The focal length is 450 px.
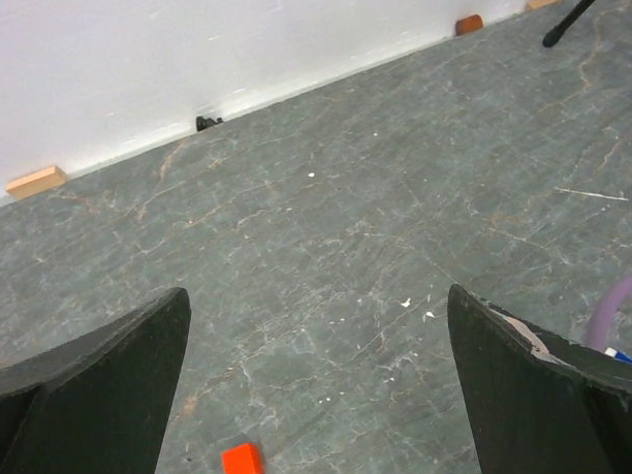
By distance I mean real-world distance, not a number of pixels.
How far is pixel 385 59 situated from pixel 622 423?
25.85 inches

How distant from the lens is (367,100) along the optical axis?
601mm

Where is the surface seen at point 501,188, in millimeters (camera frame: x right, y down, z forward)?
(204, -53, 487)

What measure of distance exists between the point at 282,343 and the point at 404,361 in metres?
0.119

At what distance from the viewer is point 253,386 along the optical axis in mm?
422

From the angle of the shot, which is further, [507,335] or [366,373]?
[366,373]

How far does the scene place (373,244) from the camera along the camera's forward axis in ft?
1.576

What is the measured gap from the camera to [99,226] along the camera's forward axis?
570mm

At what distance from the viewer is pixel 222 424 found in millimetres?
409

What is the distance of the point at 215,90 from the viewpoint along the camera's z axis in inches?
24.74

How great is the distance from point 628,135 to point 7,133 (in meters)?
0.760

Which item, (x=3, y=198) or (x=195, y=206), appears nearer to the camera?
(x=195, y=206)

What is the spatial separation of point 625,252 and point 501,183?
0.451 feet

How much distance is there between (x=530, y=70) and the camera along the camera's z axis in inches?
22.59

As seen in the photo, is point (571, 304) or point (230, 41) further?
point (230, 41)

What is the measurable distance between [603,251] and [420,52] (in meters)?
0.370

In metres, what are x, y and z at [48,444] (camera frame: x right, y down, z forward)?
(-0.045, 0.035, 0.074)

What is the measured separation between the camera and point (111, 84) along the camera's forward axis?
1.890ft

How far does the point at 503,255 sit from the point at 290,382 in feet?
0.802

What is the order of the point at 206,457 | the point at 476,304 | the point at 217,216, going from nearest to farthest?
1. the point at 476,304
2. the point at 206,457
3. the point at 217,216

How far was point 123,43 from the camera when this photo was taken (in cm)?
54.3

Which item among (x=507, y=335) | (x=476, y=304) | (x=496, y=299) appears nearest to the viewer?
(x=507, y=335)

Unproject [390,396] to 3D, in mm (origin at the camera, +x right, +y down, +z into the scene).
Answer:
(67, 142, 394)
